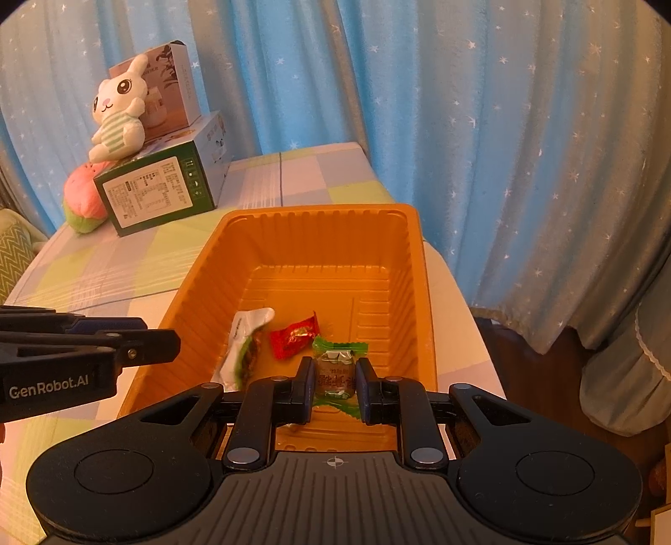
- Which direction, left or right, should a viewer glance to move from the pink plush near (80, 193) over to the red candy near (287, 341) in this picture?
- Right
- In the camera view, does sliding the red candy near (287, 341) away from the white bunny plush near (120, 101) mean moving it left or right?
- Right
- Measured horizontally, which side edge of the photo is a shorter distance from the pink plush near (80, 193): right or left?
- Left
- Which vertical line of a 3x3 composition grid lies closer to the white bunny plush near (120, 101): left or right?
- Left
